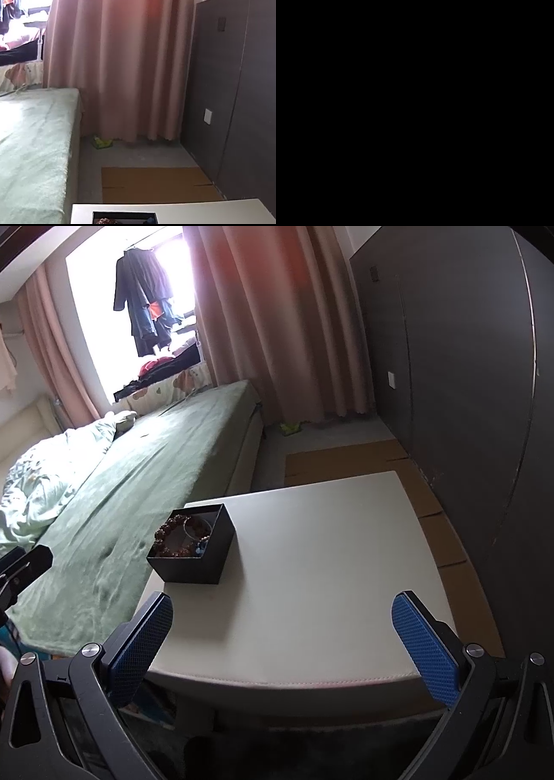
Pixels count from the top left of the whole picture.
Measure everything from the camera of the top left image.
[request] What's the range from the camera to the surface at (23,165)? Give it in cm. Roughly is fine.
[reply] 60 cm, roughly.
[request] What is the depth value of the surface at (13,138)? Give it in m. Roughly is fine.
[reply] That's 0.78 m.
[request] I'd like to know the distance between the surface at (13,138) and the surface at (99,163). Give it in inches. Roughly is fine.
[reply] 33 in or so.
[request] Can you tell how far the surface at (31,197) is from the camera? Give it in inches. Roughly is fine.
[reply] About 18 in.
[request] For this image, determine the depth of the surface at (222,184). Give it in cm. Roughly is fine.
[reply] About 127 cm from the camera.
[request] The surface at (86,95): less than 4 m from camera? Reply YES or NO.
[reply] YES.
